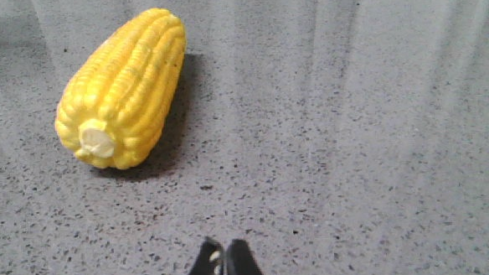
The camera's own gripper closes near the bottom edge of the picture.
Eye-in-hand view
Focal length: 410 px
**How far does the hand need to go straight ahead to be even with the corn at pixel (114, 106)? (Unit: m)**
0.085 metres.

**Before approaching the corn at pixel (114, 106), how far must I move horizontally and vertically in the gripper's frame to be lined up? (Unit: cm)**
Left: 4.9 centimetres; up: 2.7 centimetres.

